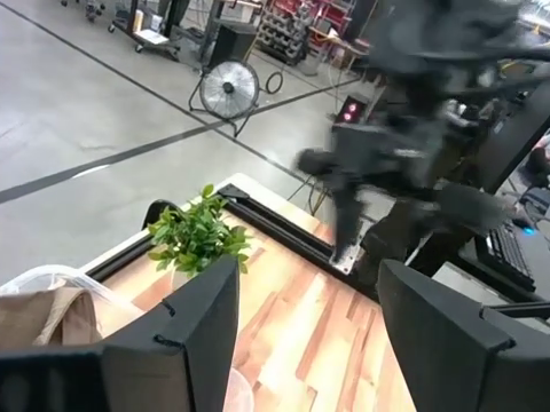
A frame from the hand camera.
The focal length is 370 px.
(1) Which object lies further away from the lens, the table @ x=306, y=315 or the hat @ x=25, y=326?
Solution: The table.
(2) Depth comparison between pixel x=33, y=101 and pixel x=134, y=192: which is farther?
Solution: Pixel x=33, y=101.
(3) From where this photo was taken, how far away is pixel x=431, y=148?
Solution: 30.8 centimeters.
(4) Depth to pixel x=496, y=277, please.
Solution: 95.6 centimeters.
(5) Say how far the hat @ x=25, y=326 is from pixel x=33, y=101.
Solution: 270.4 centimeters.
